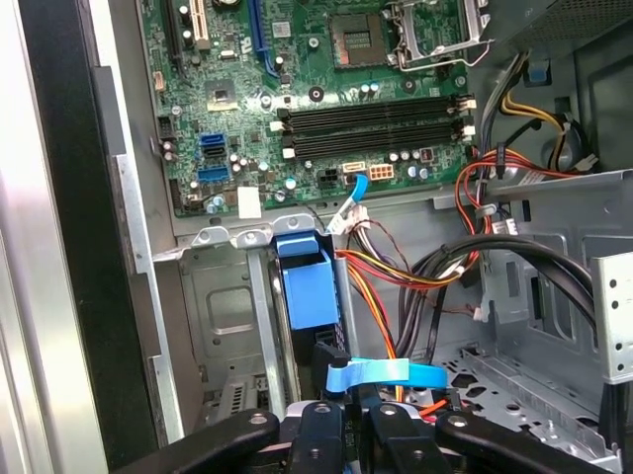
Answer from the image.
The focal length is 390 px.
Report the point-to-point distance between the disk at [309, 297] and the spot at [205, 220].
=> 17 cm
The drive cage at [223, 326] is how far from the camera?
=> 32 cm
depth of the disk at [309, 297]
=> 17 cm
Depth estimate for the spot at [543, 131], please.
=> 34 cm
Estimate the camera's range to the spot at [339, 197].
=> 32 cm
closest to cam between the spot at [14, 139] and the spot at [514, 120]?
=> the spot at [14, 139]
The drive cage at [223, 326] to the spot at [543, 131], how far?
=> 33 cm
